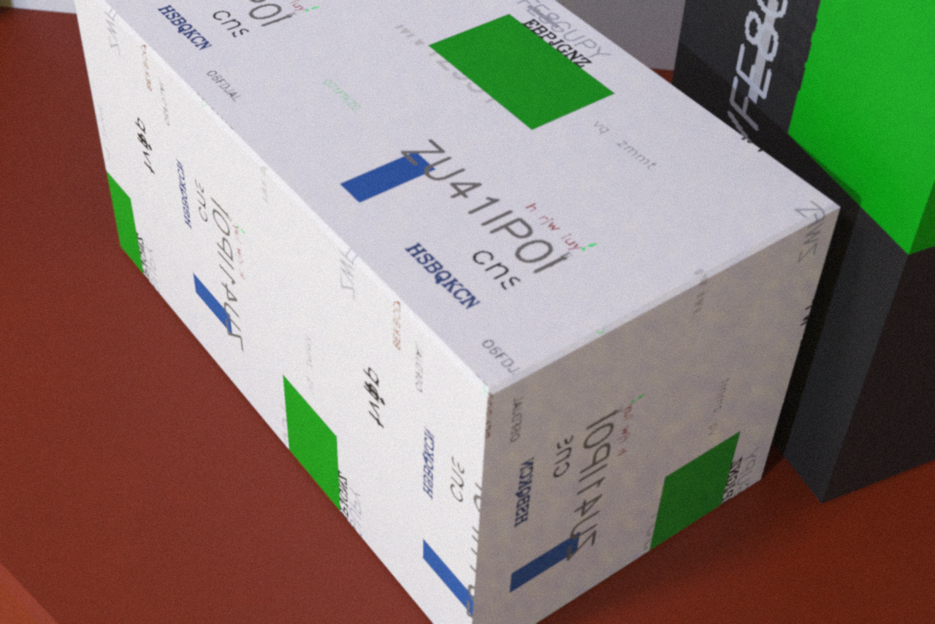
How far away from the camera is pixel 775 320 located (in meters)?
0.246

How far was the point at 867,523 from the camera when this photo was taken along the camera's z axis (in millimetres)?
280

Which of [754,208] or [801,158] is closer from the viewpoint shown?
[754,208]

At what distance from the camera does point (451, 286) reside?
217 mm

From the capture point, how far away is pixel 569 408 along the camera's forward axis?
219 mm

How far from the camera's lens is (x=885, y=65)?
0.226 metres

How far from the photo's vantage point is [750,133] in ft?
0.880

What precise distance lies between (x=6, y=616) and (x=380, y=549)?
78 millimetres

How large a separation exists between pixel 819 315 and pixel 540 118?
66 mm

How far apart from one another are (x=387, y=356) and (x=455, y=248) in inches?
0.81

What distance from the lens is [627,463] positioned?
0.798 feet

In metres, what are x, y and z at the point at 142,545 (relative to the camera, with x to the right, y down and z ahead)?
(-0.063, 0.045, 0.270)

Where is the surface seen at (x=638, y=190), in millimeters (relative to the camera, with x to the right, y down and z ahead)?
(29, -20, 235)

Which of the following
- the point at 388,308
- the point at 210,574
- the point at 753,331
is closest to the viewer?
the point at 388,308

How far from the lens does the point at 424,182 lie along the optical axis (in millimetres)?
234

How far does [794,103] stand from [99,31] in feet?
0.445

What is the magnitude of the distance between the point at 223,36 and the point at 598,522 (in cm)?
11.4

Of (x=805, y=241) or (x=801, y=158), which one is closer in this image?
(x=805, y=241)

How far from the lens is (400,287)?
216mm

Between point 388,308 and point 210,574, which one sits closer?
point 388,308

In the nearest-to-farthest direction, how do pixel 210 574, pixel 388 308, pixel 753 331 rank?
pixel 388 308 → pixel 753 331 → pixel 210 574

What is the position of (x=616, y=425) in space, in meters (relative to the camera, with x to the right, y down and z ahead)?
(0.025, 0.019, 0.232)

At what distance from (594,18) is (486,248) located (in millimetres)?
175
